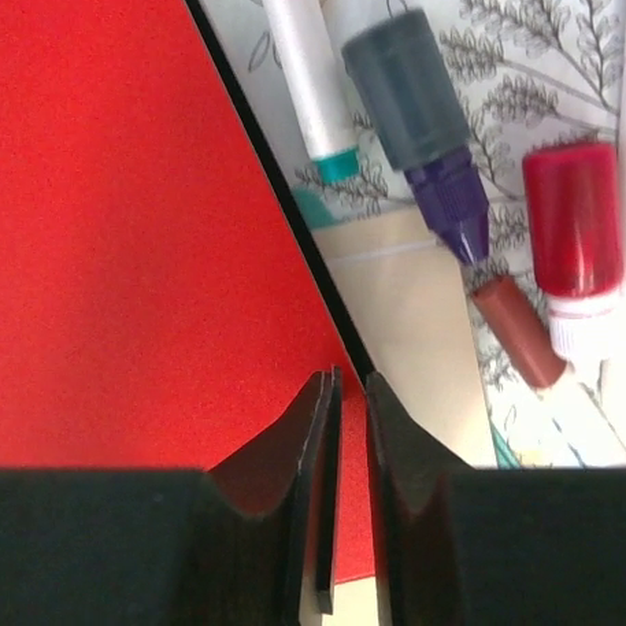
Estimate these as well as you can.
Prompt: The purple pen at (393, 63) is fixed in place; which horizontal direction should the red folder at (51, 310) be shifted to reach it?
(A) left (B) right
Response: (B)

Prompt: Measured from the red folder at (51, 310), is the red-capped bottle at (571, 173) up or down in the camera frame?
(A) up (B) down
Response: (A)

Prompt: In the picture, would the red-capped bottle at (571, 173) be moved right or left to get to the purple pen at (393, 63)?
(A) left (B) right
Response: (A)

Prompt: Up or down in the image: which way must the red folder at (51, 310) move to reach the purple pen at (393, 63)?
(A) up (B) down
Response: (A)

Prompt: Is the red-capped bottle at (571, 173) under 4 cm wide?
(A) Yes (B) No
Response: (A)

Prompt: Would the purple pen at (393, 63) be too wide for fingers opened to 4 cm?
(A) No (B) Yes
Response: (A)

